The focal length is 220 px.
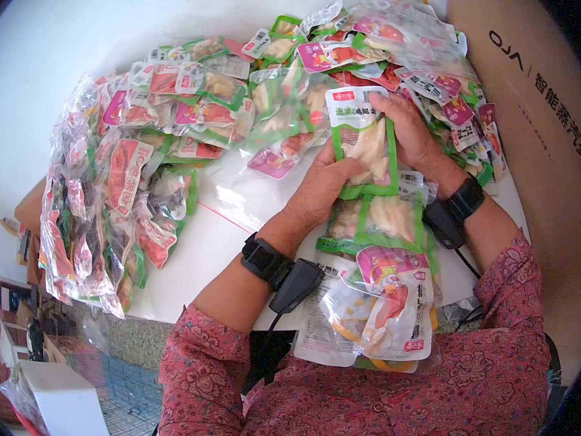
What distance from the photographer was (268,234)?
25.0cm

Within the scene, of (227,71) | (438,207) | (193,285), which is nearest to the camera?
(438,207)

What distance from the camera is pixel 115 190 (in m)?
0.30

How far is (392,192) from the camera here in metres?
0.26

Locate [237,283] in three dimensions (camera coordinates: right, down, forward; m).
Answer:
(-0.060, 0.074, 0.240)

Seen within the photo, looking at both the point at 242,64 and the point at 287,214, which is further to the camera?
the point at 242,64

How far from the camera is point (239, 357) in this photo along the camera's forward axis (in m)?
0.23

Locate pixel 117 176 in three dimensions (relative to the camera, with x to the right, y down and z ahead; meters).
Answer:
(-0.304, -0.075, 0.303)

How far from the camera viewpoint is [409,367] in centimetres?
18.6

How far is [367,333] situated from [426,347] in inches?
2.76

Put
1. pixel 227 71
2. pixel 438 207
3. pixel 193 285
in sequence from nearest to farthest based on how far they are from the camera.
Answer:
pixel 438 207 < pixel 193 285 < pixel 227 71

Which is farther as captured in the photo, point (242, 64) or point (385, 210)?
point (242, 64)

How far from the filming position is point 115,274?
0.28m

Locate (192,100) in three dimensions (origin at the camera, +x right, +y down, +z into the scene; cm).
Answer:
(-15.5, -19.2, 30.0)

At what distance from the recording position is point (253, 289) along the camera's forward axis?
23.9cm

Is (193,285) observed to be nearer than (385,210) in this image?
No

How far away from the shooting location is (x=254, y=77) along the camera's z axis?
0.40 metres

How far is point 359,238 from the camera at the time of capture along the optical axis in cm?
23.3

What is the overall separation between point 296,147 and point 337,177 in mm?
124

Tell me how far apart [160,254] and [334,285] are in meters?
0.27

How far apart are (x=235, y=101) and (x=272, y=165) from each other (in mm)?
142

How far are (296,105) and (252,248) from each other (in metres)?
0.25

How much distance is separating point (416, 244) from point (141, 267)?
39.5 centimetres
